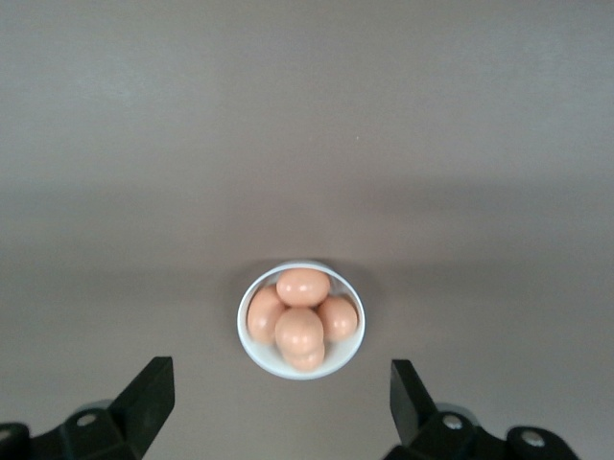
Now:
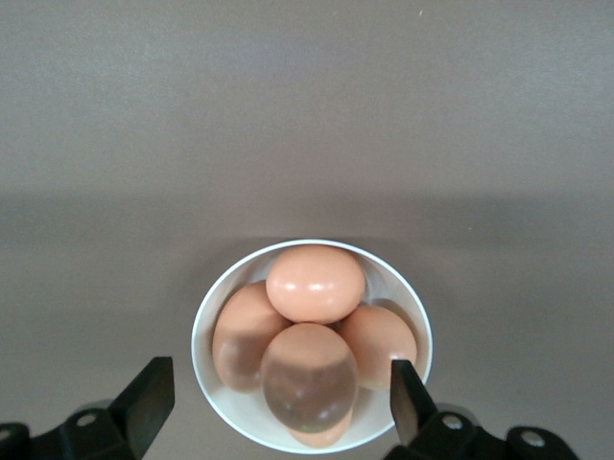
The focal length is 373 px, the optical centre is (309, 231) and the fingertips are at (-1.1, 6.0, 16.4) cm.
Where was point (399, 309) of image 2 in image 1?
[350, 299]
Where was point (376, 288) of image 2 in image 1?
[339, 287]
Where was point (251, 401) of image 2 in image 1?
[269, 349]
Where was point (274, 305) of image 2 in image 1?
[280, 297]
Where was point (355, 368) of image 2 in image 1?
[323, 329]
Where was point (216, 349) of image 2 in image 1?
[249, 321]
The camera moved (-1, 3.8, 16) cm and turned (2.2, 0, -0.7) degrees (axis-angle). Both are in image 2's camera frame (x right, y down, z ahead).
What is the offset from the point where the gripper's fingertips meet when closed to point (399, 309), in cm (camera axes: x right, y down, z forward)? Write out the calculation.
In image 1: (350, 299)
Lens distortion: small
With the camera's turn undone = (350, 299) rotated by (-2.2, 0, 0.7) degrees = (349, 314)
Shift in x = 349 - 399 = -50 px
Pixels from centre = 349 - 309 = 40 px
Depth = (focal length * move right - pixels from centre * move ahead) / shift = (373 * (-1) - 40 * 16) / (-50) = (-373 - 640) / (-50) = -1013 / (-50) = 20.3 cm
Right of the camera = (x - centre x) * depth / focal length = (399 - 309) * 20.3 / 373 = 4.9 cm
Down from the camera = (y - centre y) * depth / focal length = (309 - 231) * 20.3 / 373 = 4.2 cm
Offset = (right, down, depth) - fingertips = (4.9, 4.2, 20.3) - (-1.1, 6.0, 16.4) = (6.0, -1.8, 3.9) cm
Between the fingers? no
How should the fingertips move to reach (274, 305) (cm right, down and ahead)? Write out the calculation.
In image 1: (280, 297)
Lens distortion: small
With the camera's turn undone = (280, 297) rotated by (-2.2, 0, 0.7) degrees = (279, 312)
Shift in y = 312 - 305 = 7 px, too small to triangulate
Depth ~ 18.5 cm
Right of the camera = (x - centre x) * depth / focal length = (274 - 309) * 18.5 / 373 = -1.7 cm
Down from the camera = (y - centre y) * depth / focal length = (305 - 231) * 18.5 / 373 = 3.7 cm
Offset = (right, down, depth) - fingertips = (-1.7, 3.7, 18.5) - (-1.1, 6.0, 16.4) = (-0.6, -2.3, 2.1) cm
Between the fingers? no
